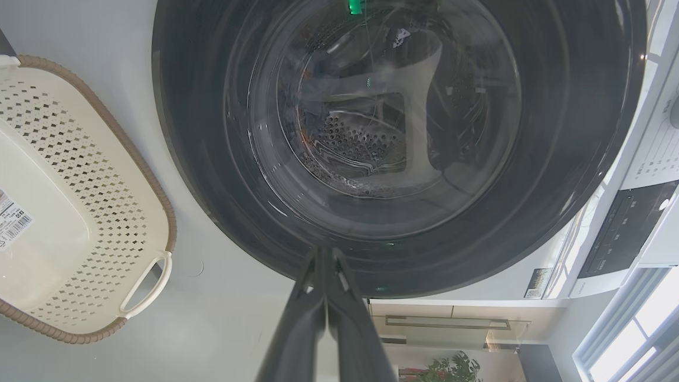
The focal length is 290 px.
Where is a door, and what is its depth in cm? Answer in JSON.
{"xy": [560, 142], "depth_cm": 28.7}
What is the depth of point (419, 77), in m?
0.326
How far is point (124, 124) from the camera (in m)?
0.371
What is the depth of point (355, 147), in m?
0.383
